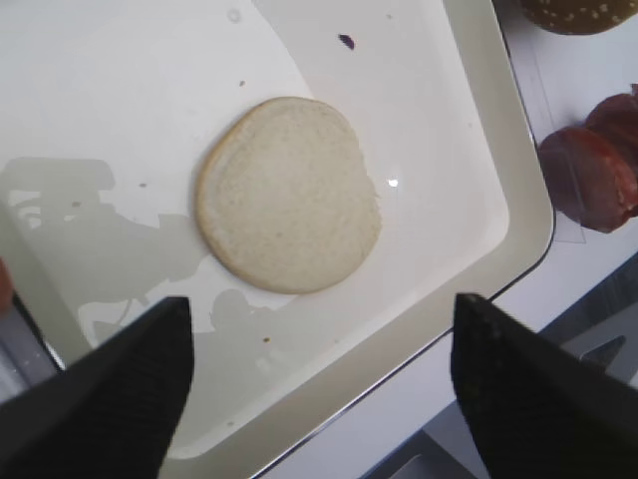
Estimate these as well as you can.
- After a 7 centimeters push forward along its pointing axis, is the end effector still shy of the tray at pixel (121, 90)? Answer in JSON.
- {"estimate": true}
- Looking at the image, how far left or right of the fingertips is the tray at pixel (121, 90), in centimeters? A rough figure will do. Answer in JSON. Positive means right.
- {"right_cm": -8}
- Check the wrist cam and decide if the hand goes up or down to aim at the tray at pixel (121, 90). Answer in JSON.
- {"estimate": "up"}
